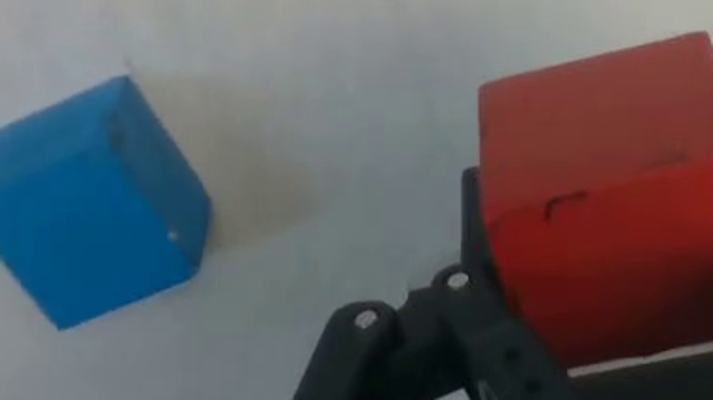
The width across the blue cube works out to 6.5cm.
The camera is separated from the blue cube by 33.2cm.
